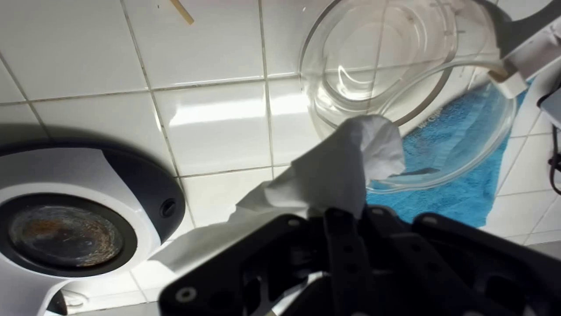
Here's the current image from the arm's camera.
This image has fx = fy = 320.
Question: Camera-to-light-blue cloth at pixel (459,203) range? In cm, please.
Answer: 47.5

Question: the depth at the crumpled white sheet at pixel (326,175)? In cm, please.
Answer: 15.0

Question: Give the depth of the spot at pixel (475,296) relative to the camera. In cm, please.
Answer: 7.6

Question: Out of the white coffee machine at pixel (79,171) and the spot at pixel (226,216), which one is the farther away?
Answer: spot at pixel (226,216)

Question: Can you tell how much farther the camera is from the spot at pixel (537,202) than from the spot at pixel (207,46)? In cm, please.
Answer: 22.1

Question: How much distance lies between the crumpled white sheet at pixel (326,175) and the light-blue cloth at pixel (459,203), point to point? In cm, please.
Answer: 40.9

